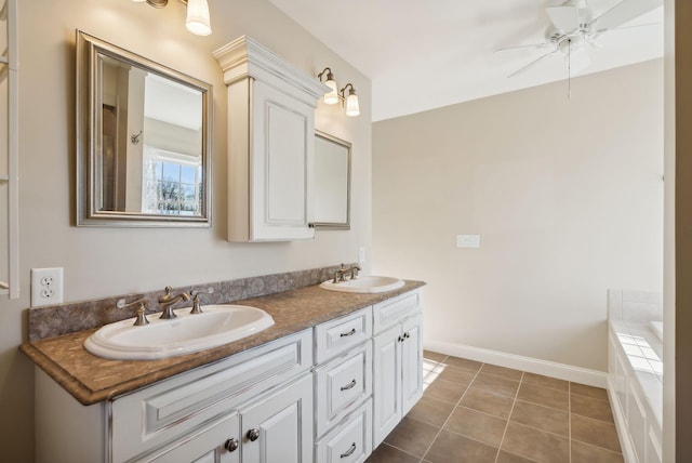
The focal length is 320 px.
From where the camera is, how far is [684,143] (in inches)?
33.7

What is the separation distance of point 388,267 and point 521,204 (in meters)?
1.45

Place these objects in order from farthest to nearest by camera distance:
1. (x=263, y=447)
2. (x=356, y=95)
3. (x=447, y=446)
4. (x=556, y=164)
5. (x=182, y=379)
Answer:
(x=556, y=164) > (x=356, y=95) > (x=447, y=446) > (x=263, y=447) > (x=182, y=379)

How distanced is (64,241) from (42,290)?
161mm

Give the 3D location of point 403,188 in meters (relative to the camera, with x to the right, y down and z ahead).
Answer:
(0.62, -0.46, 3.47)

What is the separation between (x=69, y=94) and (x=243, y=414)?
118cm

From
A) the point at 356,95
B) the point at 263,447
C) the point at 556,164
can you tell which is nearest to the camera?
the point at 263,447

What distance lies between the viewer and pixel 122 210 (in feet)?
3.87

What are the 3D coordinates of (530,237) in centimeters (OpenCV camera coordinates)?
(161, 5, 281)

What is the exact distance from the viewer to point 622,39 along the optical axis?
212 cm

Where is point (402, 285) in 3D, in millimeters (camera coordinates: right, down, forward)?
(353, 333, 2002)

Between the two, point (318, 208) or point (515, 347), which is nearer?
point (318, 208)

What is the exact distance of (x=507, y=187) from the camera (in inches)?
114

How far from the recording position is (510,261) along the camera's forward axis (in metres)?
2.90

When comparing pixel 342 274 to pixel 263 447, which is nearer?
pixel 263 447

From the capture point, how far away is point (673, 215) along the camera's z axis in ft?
2.96

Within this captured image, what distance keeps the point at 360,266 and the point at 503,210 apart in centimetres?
145

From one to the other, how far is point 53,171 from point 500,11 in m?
2.25

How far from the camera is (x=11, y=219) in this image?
31.6 inches

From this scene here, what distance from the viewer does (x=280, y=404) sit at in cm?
111

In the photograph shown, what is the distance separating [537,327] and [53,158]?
332 centimetres

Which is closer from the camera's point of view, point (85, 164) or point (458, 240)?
point (85, 164)

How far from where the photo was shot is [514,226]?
113 inches
